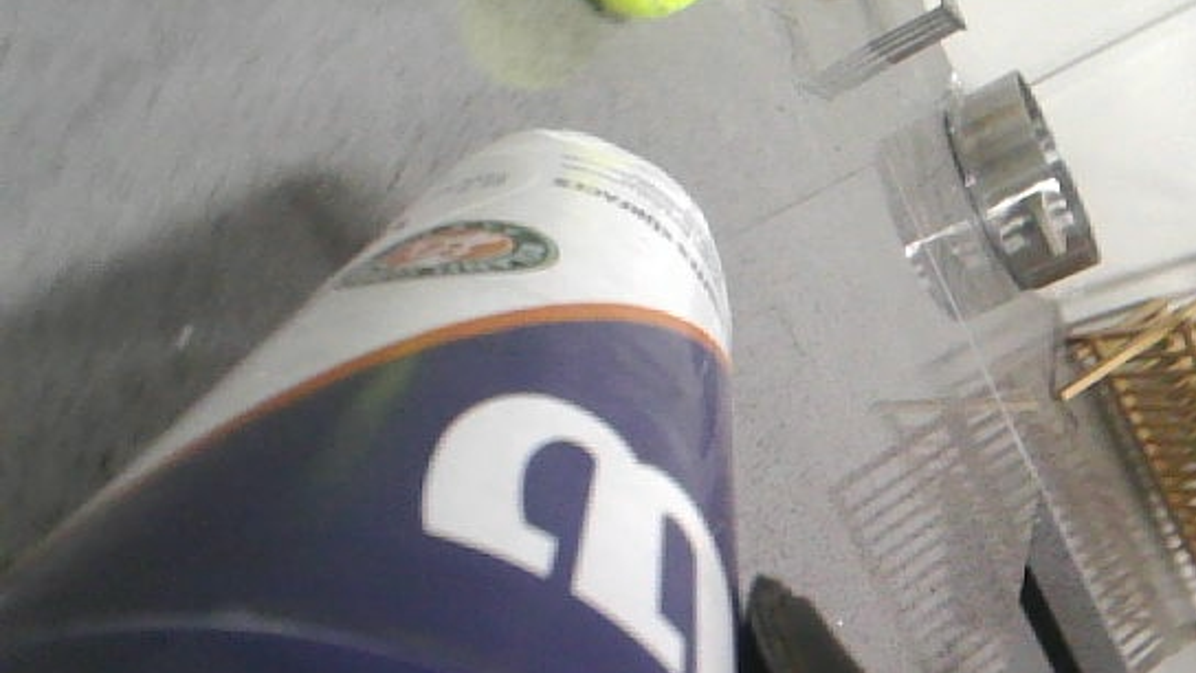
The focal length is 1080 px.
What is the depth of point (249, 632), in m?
0.078
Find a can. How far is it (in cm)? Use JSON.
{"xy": [399, 612], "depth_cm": 8.2}
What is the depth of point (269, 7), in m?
0.294
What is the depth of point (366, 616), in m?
0.080
